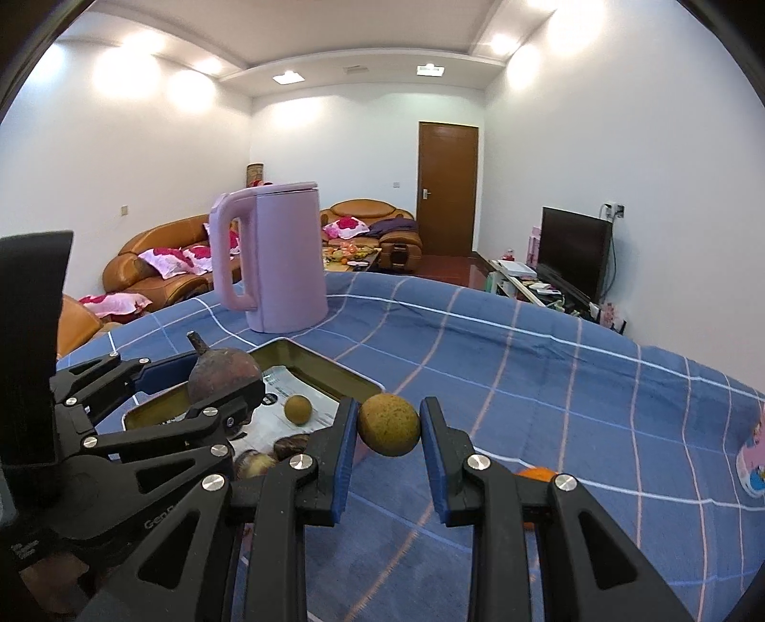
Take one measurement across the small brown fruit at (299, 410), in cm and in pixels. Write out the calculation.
Actual size ~ 2.6 cm
Edges: (284, 403), (311, 416)
Size in pixels = sqrt((311 - 284)**2 + (416 - 403)**2) = 30 px
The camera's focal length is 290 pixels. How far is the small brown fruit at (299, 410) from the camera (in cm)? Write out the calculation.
Depth = focal length * actual size / size in pixels = 290 * 2.6 / 30 = 25.1 cm
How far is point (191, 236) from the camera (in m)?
2.387
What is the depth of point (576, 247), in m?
1.394
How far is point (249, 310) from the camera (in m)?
0.391
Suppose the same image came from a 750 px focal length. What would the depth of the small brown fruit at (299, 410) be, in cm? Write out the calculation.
Depth = focal length * actual size / size in pixels = 750 * 2.6 / 30 = 65.0 cm
